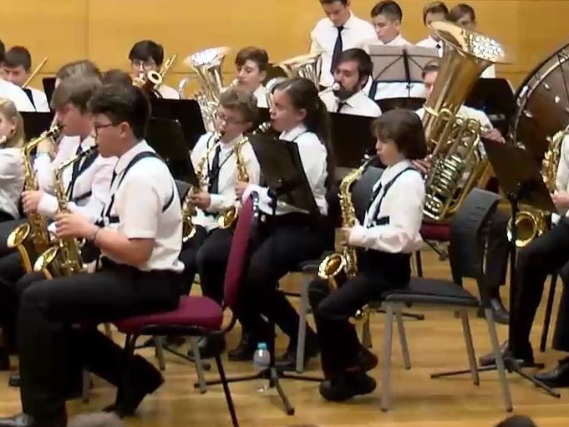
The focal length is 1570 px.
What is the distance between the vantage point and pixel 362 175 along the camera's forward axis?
7023 mm

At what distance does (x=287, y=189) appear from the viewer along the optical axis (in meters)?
6.20

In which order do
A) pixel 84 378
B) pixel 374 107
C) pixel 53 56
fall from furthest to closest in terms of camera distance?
pixel 53 56 → pixel 374 107 → pixel 84 378

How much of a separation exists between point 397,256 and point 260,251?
67 cm

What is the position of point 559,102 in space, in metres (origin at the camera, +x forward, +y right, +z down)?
(9.15, 1.57, -0.64)

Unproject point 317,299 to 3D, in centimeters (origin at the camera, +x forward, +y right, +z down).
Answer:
(608, 13, 33)

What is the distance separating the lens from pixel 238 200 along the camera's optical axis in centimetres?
647

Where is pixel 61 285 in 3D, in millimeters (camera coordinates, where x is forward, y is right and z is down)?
(5462, -777, 251)

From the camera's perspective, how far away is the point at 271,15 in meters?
10.5

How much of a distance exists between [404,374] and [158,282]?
1.60 meters

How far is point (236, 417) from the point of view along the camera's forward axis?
18.7ft

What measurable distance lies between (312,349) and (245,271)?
588 millimetres

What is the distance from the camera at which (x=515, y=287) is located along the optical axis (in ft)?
22.3

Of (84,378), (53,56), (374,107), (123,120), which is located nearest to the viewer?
(123,120)

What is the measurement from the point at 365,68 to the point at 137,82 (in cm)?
117

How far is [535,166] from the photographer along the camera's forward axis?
6330 millimetres

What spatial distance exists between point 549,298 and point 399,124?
141cm

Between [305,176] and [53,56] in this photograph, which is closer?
[305,176]

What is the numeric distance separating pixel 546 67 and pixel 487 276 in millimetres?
1893

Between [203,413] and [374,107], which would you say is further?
[374,107]

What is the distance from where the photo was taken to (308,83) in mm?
6382

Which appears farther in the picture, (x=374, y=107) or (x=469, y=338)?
(x=374, y=107)

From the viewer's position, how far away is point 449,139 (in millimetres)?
6745
